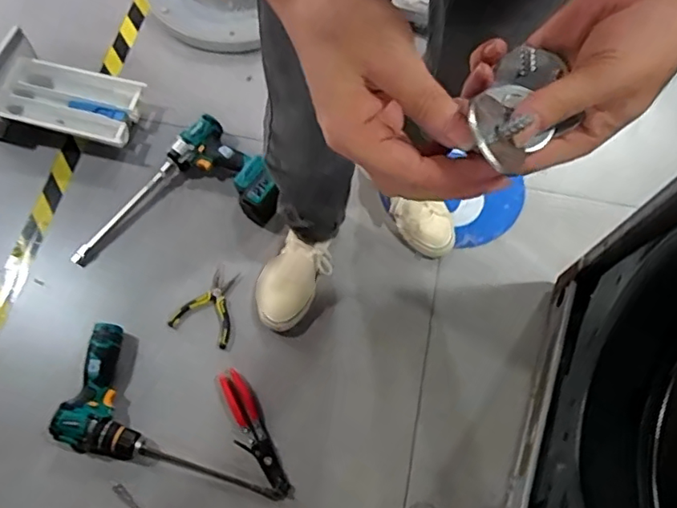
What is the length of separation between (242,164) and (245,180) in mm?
47

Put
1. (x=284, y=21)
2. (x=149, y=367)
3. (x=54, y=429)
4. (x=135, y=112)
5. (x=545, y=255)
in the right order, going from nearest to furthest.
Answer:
(x=284, y=21) → (x=54, y=429) → (x=149, y=367) → (x=545, y=255) → (x=135, y=112)

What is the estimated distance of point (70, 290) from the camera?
3.192ft

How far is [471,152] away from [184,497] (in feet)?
2.485

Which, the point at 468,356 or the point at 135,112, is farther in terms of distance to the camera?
the point at 135,112

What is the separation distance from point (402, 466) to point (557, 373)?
281 millimetres

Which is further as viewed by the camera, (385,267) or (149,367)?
(385,267)

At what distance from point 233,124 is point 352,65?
3.369 feet

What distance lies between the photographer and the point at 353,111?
0.262m

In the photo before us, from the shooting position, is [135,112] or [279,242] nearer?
[279,242]

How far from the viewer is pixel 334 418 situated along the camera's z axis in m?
0.916

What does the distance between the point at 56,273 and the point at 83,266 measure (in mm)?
47

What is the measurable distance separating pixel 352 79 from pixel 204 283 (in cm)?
83.2

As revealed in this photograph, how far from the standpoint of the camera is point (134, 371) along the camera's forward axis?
0.898 m

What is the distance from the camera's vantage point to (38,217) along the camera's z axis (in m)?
1.036

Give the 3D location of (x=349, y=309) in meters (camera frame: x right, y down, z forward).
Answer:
(0.018, 0.100, 0.998)

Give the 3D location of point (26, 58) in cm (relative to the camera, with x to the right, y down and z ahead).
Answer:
(-66.0, -41.5, 110.0)

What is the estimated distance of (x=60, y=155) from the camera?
1.100 metres

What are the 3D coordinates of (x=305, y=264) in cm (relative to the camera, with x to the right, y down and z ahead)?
(-5.9, 1.8, 94.9)

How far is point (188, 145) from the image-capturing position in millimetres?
1079

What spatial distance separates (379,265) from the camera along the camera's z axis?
3.433 ft

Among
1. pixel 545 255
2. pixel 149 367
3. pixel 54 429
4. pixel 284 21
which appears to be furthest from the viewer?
pixel 545 255

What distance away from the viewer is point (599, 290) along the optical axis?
796 mm
